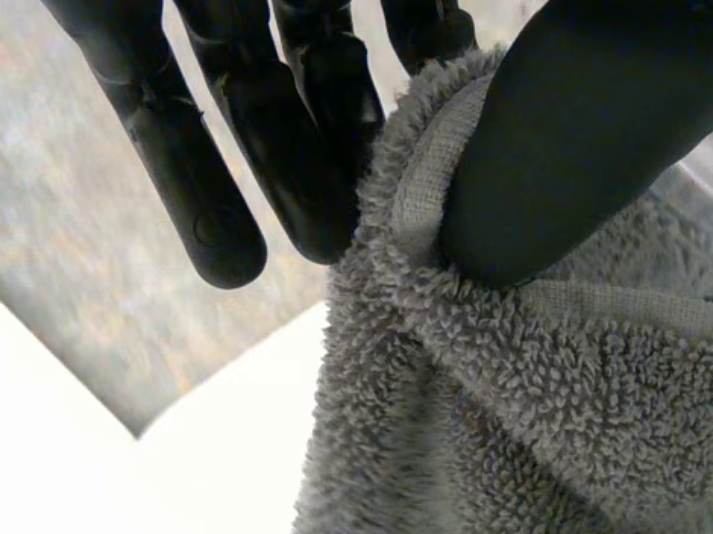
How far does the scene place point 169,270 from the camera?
0.706 m

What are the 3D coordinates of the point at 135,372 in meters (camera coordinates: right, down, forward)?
(-0.265, 0.127, 0.735)

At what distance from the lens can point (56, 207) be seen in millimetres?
674

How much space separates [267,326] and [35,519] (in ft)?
0.994

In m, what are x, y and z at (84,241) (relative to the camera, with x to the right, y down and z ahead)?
(-0.304, -0.028, 0.687)

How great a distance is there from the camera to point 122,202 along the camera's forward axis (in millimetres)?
679

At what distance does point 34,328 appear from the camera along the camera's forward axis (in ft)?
2.315

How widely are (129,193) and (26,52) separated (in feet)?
0.555

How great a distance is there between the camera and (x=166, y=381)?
74.2 cm

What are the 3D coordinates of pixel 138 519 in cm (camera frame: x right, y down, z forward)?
(-19.4, 22.7, 54.5)

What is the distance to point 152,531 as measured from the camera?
0.514 meters

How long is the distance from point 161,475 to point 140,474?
0.169 ft

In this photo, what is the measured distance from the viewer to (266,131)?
0.129 m

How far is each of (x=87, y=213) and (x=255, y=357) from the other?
24.6cm

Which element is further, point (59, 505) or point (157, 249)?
point (157, 249)

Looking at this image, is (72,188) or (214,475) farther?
(72,188)

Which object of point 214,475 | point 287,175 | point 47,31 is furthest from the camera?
point 47,31

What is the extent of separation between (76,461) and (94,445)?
40 mm

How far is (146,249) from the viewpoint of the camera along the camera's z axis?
0.696m

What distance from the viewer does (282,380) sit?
0.604 meters

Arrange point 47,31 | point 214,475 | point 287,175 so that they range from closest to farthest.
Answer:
1. point 287,175
2. point 214,475
3. point 47,31

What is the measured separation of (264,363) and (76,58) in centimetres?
37.6

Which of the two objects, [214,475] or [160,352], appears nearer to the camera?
[214,475]
